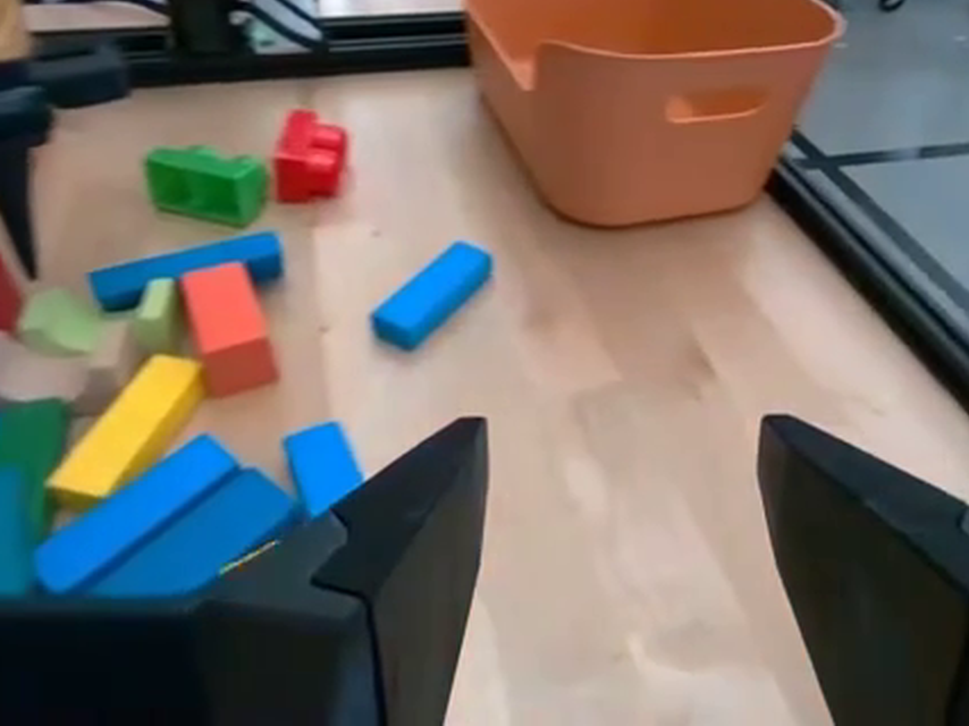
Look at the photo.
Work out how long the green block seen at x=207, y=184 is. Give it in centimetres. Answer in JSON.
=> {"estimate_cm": 6.8}
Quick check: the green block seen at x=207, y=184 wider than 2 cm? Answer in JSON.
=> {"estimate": true}
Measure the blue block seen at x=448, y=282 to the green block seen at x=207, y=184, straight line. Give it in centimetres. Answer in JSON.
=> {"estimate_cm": 16.2}
